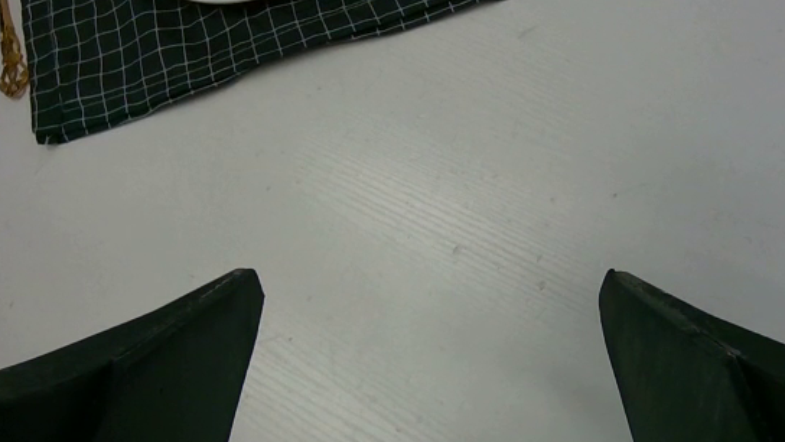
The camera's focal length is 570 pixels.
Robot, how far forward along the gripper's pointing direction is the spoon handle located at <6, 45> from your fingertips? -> To be level with the spoon handle located at <6, 45>, the gripper must still advance 286 mm.
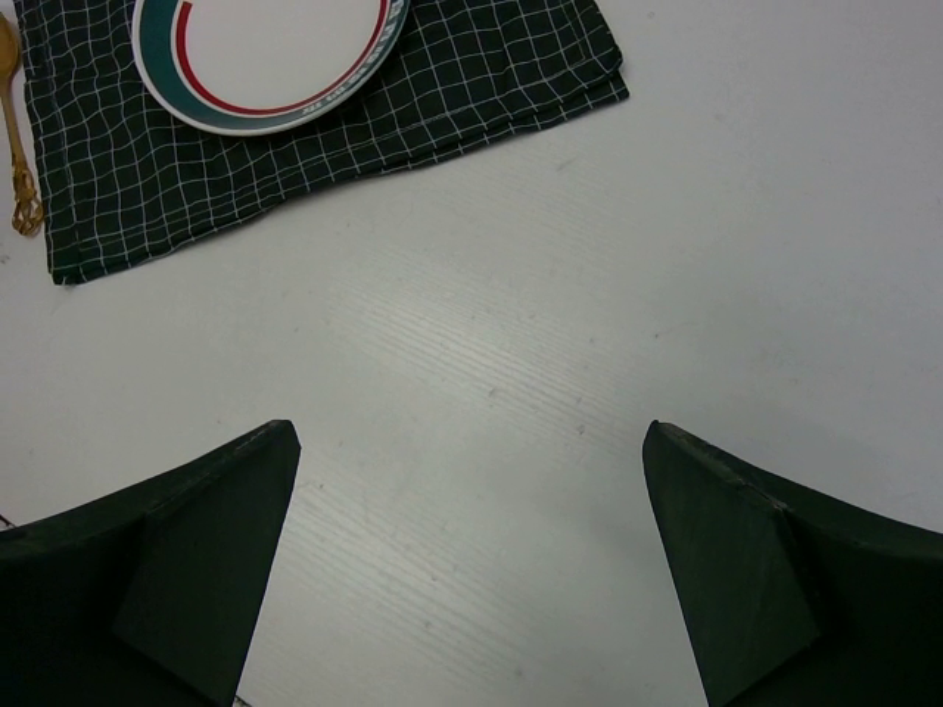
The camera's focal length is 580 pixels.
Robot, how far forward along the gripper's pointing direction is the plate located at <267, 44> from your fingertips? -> To be level with the plate located at <267, 44>, the gripper must still advance 340 mm.
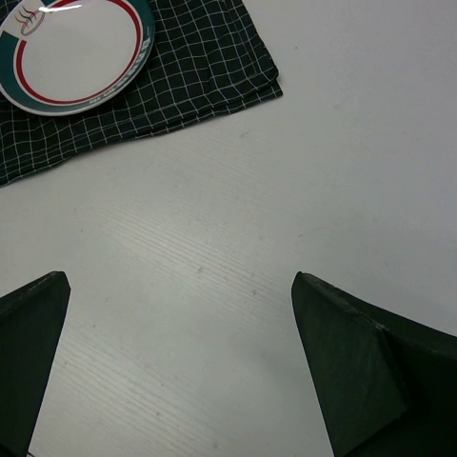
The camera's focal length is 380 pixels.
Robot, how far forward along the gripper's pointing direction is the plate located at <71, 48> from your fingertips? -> To be level with the plate located at <71, 48>, the gripper must still advance 373 mm.
